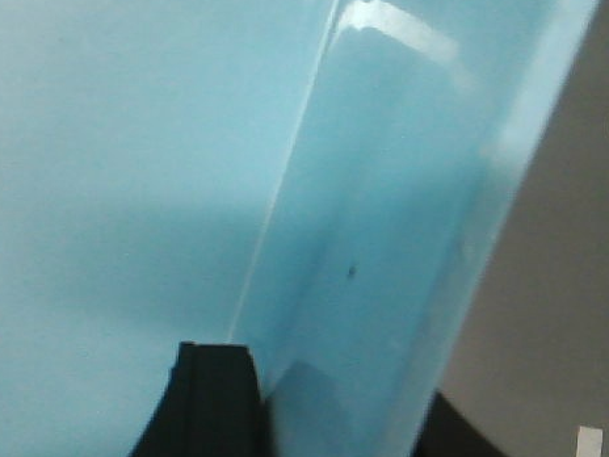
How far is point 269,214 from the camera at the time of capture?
0.17 metres

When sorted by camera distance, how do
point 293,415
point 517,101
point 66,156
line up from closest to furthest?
point 517,101 → point 293,415 → point 66,156

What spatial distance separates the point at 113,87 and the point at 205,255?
48 mm

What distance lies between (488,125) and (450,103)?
0.01 m

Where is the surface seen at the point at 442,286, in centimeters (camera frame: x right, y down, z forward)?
(1.4, 0.6, 6.8)

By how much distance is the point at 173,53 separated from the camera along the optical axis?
0.16 m

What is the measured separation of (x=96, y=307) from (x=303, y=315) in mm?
73

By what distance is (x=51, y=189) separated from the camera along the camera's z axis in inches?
6.27

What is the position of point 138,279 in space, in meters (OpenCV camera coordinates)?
(-0.043, 0.013, 0.168)

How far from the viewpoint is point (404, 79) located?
0.10m

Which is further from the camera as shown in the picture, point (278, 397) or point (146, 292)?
point (146, 292)

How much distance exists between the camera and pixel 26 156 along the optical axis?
0.16 m

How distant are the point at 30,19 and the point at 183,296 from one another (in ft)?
0.25

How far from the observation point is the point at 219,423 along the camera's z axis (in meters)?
0.09

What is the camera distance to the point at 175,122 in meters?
0.16

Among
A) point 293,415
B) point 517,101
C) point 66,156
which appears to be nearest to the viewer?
point 517,101

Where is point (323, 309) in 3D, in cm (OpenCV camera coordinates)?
(0.3, 1.3, 10.8)

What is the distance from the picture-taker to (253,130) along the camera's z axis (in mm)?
164

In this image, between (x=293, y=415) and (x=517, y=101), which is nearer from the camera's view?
(x=517, y=101)

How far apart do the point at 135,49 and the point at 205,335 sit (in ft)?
0.25

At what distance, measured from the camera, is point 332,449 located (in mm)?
78

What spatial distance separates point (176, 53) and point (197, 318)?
2.71 inches

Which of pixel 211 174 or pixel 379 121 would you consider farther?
pixel 211 174
